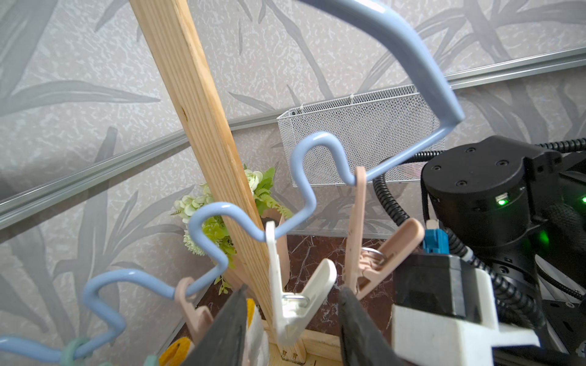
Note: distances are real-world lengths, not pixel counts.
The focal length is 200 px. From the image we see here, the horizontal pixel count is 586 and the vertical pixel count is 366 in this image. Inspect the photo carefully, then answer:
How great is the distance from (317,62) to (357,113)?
0.517 feet

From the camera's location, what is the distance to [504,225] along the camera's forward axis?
13.9 centimetres

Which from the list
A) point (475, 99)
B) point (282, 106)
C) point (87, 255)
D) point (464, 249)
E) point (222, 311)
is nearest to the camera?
point (222, 311)

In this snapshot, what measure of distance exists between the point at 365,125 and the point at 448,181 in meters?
0.41

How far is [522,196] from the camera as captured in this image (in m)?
0.13

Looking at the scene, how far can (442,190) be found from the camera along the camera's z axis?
5.84 inches

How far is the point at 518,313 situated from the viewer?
11.5cm

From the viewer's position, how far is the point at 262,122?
59.8 cm

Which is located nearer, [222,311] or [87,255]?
[222,311]

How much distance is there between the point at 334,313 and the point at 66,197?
0.53m

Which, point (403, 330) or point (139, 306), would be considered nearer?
point (403, 330)

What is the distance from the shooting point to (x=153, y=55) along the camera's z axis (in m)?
0.19

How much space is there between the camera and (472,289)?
0.319 ft

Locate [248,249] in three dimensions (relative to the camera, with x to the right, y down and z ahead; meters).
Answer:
(-0.059, 0.085, 0.277)

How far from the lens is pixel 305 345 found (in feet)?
1.24

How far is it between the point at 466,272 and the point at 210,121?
0.22 m

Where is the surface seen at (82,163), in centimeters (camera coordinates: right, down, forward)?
(-38.7, -3.2, 37.9)
